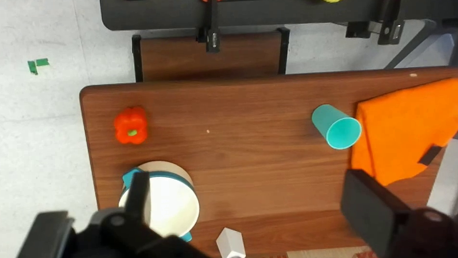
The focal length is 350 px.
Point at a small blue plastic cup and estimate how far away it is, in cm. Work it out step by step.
Position in the image: (337, 127)
Endpoints: (312, 115), (356, 140)
Apparent span = √((356 - 312)² + (140 - 115)²) = 51 px
Real span ≈ 7.9 cm
Depth = focal length · real span / apparent span = 350 · 7.9 / 51 = 54.2 cm
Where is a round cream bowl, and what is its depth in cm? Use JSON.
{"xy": [173, 204], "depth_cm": 57.7}
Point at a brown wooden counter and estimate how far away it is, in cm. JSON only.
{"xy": [256, 160], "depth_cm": 61.0}
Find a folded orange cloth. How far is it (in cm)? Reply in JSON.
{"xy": [409, 126], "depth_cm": 60.2}
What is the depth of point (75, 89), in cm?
130.4
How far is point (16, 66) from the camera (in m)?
1.245
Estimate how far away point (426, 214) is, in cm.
11.7
